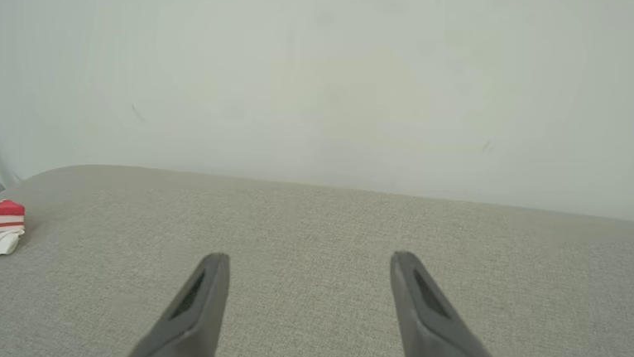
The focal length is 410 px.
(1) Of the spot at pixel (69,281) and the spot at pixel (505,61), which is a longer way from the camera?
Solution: spot at pixel (505,61)
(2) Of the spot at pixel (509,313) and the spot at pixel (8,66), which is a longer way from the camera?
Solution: spot at pixel (8,66)
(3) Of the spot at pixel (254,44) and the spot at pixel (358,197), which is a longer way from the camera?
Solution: spot at pixel (254,44)
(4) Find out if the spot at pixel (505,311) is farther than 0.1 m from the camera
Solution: Yep.
